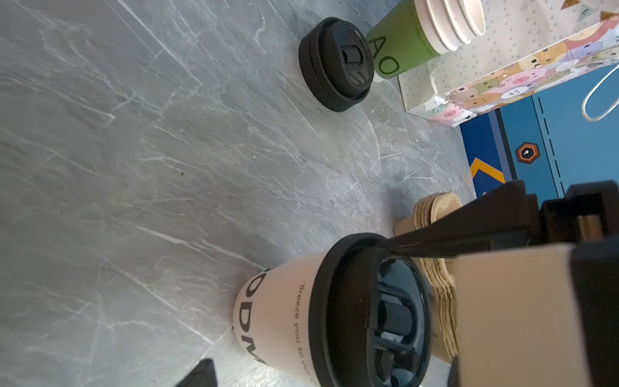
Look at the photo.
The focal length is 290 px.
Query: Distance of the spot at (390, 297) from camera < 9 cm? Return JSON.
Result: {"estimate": false}
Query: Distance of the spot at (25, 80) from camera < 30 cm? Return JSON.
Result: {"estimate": true}
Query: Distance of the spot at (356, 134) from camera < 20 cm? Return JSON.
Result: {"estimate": false}
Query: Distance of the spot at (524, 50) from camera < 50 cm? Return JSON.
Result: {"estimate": true}
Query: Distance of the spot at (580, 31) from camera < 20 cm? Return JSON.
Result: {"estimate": false}
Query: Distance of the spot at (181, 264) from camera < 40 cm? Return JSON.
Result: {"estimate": true}
